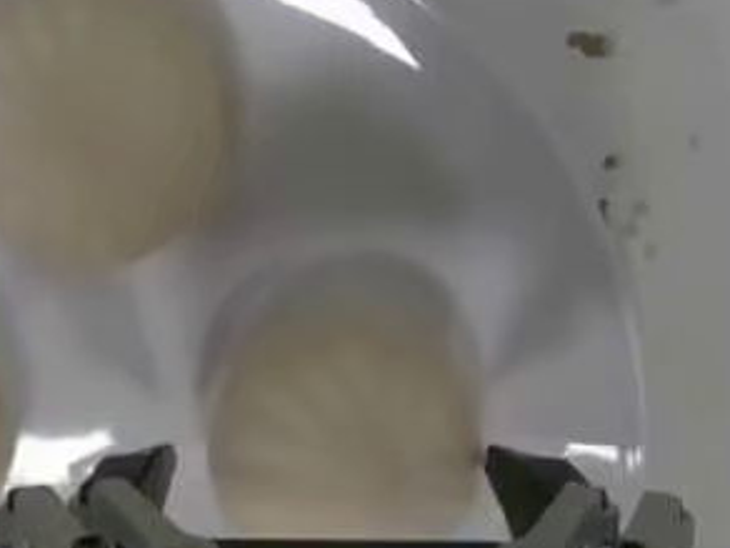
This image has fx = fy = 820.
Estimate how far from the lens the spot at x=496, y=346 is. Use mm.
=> 261 mm
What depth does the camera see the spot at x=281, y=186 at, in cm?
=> 24.6 cm
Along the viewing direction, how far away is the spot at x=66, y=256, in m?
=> 0.220 m
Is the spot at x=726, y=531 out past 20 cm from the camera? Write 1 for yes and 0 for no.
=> 1
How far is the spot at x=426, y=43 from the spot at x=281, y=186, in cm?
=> 6.0 cm
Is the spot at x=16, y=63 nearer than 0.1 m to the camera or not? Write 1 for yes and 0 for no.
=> 0
